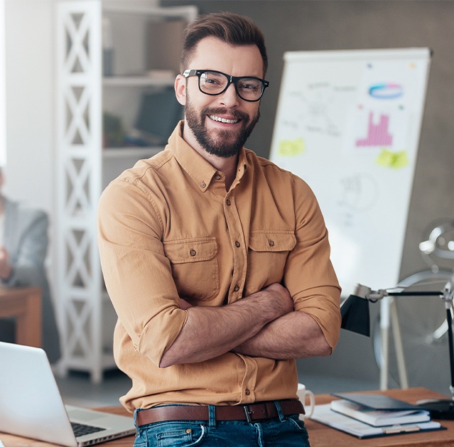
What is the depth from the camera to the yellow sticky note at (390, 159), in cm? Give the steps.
Opposite edges: (376, 158), (408, 160)
Actual size across the view ≈ 15.5 cm
Apparent size = √((408 - 376)² + (160 - 158)²) = 32 px
Focal length ≈ 800 px
Distance = focal length · actual size / apparent size = 800 · 15.5 / 32 = 387.5 cm
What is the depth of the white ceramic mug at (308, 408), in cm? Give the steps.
Opposite edges: (302, 383), (307, 418)
Actual size across the view ≈ 9.1 cm
Apparent size = √((307 - 302)² + (418 - 383)²) = 35 px
Distance = focal length · actual size / apparent size = 800 · 9.1 / 35 = 208.0 cm
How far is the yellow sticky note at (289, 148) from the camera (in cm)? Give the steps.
Opposite edges: (277, 149), (304, 146)
Actual size across the view ≈ 14.4 cm
Apparent size = √((304 - 277)² + (149 - 146)²) = 27 px
Distance = focal length · actual size / apparent size = 800 · 14.4 / 27 = 426.7 cm
